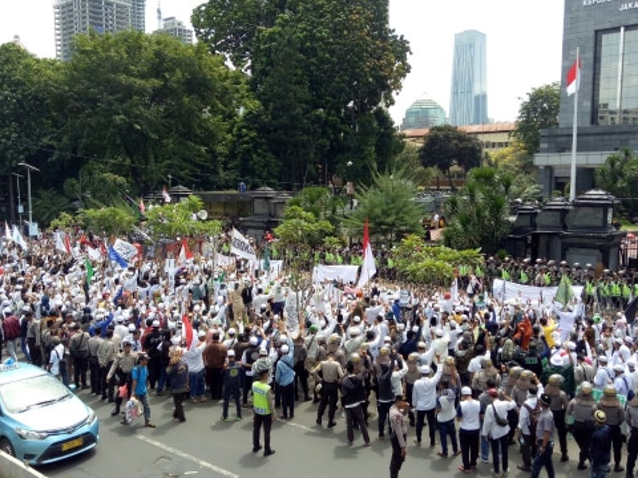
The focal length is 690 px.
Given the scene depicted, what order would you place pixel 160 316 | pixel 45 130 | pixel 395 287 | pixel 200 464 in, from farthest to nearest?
pixel 45 130 > pixel 395 287 > pixel 160 316 > pixel 200 464

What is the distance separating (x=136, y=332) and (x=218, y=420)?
2.96m

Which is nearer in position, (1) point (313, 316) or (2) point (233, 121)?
(1) point (313, 316)

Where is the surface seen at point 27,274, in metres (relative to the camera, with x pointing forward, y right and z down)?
(21.11, -9.00, 1.09)

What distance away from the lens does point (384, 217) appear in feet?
88.9

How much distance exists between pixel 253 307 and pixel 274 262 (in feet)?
10.7

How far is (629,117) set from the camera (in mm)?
52274

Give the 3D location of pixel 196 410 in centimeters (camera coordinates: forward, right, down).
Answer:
(1248, -223, 312)

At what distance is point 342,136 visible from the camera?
45.3 meters

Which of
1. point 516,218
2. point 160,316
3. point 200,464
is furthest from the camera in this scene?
point 516,218

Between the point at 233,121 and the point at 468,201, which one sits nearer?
the point at 468,201

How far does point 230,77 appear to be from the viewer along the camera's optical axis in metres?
45.7

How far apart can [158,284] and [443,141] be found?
58.6 m

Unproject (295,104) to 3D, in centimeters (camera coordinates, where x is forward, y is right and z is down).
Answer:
(4226, -143, -827)

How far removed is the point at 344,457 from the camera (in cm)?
1028

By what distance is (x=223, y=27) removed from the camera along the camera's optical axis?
49.9m

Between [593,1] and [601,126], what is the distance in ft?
30.7

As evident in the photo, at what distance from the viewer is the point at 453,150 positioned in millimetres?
74168

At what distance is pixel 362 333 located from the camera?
12893mm

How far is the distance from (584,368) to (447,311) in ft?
16.1

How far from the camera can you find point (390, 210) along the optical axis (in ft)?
88.9

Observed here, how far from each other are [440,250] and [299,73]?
24977 millimetres

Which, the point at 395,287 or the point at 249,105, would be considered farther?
the point at 249,105
